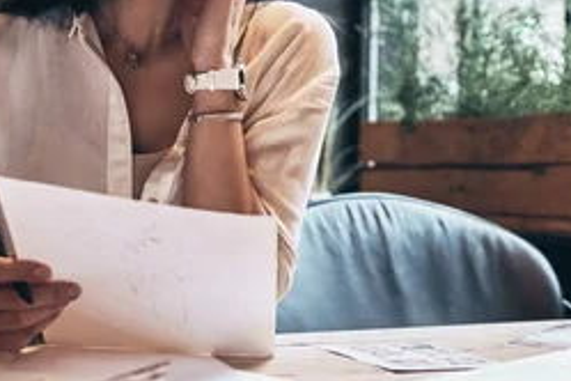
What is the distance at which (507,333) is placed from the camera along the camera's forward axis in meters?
1.60

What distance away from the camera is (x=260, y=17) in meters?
1.82

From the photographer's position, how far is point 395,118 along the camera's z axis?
3663 mm

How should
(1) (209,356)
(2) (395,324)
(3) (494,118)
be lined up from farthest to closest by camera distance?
(3) (494,118) > (2) (395,324) > (1) (209,356)

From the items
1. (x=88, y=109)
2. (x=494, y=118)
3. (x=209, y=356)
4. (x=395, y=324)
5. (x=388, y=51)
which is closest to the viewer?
(x=209, y=356)

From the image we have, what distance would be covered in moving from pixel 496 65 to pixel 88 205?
2.26m

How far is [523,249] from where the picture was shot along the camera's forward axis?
2.22 meters

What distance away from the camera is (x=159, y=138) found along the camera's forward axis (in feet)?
5.96

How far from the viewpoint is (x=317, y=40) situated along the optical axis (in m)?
1.75

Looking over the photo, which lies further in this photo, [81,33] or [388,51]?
[388,51]

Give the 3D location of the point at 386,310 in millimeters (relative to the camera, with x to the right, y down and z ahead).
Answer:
(171, 203, 2144)

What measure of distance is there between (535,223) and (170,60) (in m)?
1.34

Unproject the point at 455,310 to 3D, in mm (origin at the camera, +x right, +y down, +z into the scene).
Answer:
(291, 206, 2168)

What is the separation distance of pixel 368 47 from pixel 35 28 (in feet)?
9.52

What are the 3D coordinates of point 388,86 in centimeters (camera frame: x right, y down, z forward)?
(33, -33, 399)

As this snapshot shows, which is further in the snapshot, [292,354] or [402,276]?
[402,276]

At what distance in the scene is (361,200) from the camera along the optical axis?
2.24 meters

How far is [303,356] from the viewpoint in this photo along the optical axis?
136 centimetres

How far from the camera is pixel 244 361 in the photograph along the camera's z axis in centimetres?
131

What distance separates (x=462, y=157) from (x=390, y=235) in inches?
41.5

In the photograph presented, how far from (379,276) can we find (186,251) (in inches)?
39.6

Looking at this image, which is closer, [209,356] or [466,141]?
[209,356]

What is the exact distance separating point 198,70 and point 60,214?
24.8 inches
